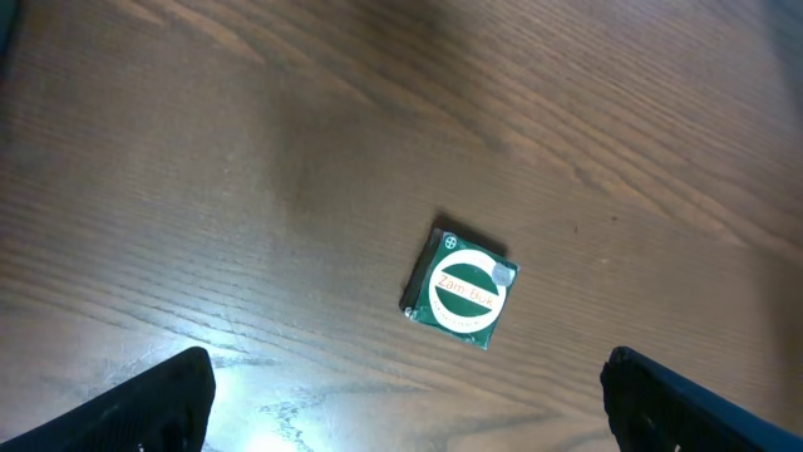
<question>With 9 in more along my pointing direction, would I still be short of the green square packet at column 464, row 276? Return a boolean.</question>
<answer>false</answer>
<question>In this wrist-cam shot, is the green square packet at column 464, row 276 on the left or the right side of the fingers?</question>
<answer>right</answer>
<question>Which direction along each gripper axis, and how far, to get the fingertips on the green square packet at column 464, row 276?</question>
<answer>right by 1.6 in, down by 3.0 in, forward by 6.2 in</answer>
